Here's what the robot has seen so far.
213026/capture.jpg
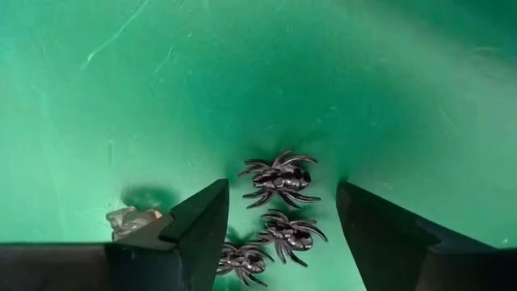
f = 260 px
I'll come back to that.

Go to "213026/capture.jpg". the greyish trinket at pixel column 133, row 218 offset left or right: 6cm left
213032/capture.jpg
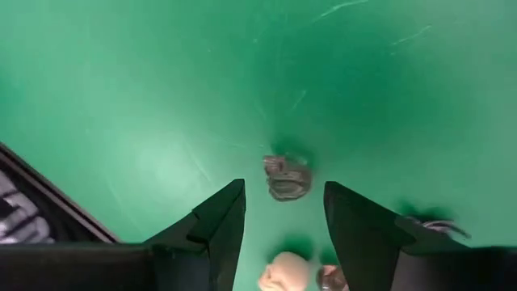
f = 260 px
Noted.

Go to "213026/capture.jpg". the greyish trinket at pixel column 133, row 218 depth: 11cm
